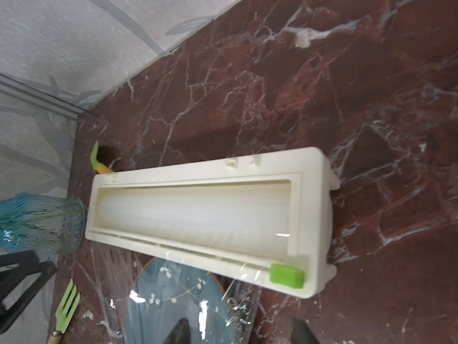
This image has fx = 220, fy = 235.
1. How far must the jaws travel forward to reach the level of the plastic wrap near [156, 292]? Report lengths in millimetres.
168 millimetres.
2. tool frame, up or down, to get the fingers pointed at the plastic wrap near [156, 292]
Down.
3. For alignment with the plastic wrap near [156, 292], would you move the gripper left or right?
Left.
